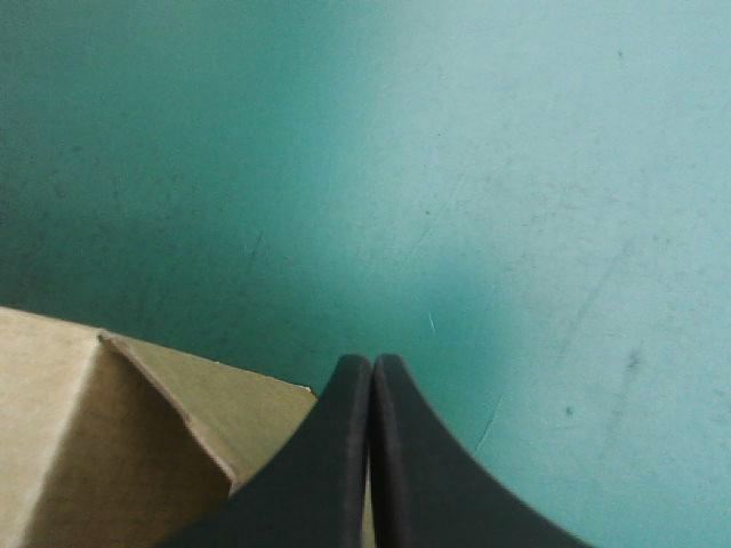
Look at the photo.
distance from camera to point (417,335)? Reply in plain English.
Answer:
In camera coordinates, point (417,335) has a depth of 281 mm.
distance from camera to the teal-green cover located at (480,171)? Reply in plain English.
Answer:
In camera coordinates, the teal-green cover located at (480,171) has a depth of 277 mm.
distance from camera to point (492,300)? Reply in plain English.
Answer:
In camera coordinates, point (492,300) has a depth of 276 mm.
